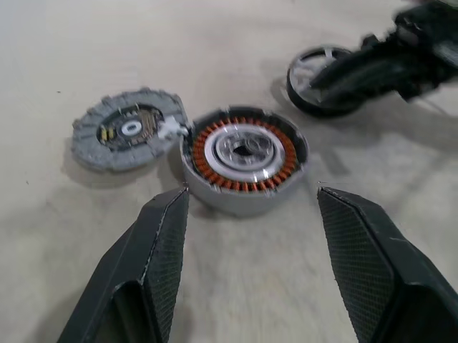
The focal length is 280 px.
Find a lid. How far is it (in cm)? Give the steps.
Location: (131, 128)
Opposite edges: (72, 143), (186, 116)
Span in the image = sqrt((186 - 72)^2 + (143 - 116)^2) = 117 px
True span: about 8.8 cm
Distance = focal length * true span / span in the image = 280 * 8.8 / 117 = 21.1 cm
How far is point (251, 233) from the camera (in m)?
0.188
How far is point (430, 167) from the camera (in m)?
0.238
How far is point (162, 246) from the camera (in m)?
0.072
